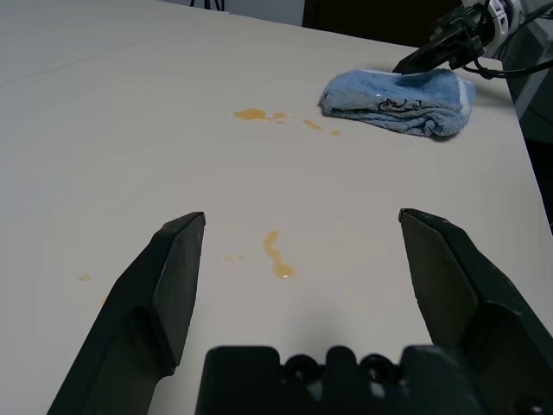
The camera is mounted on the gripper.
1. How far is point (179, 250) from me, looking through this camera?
10.2 centimetres
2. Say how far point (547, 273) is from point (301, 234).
17.5 centimetres
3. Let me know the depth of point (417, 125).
39.9 centimetres
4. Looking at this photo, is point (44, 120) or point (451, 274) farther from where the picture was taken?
Point (44, 120)
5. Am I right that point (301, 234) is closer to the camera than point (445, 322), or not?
No
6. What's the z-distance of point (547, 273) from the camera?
23.9 centimetres
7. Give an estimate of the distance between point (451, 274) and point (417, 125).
35.2 centimetres
